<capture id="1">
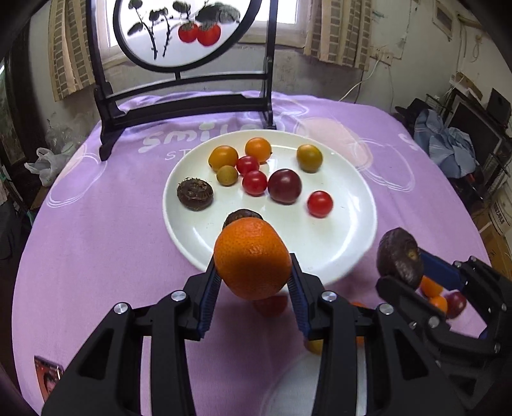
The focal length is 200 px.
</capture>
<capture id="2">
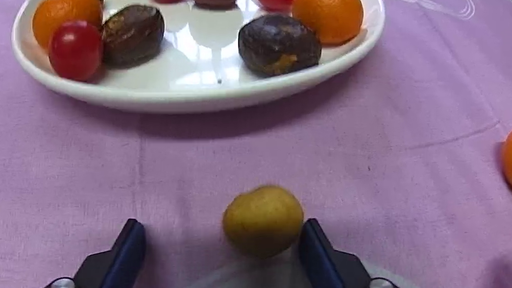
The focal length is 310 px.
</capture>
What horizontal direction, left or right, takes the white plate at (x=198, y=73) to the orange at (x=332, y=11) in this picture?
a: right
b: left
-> a
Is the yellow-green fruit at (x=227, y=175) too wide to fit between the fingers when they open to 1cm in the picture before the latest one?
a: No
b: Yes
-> b
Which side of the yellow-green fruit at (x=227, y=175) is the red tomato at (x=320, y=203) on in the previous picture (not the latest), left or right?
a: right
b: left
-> a
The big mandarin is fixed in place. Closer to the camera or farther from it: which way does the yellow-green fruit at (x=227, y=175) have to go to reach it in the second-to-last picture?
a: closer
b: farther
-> a
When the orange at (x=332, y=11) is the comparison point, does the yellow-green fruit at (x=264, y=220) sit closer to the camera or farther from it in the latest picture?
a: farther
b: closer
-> b
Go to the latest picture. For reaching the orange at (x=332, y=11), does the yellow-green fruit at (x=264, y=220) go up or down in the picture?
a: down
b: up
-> b
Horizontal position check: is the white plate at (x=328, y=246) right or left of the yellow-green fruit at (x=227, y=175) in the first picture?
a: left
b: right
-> b
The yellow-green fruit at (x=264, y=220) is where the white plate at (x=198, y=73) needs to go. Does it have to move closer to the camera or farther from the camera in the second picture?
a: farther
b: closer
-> b
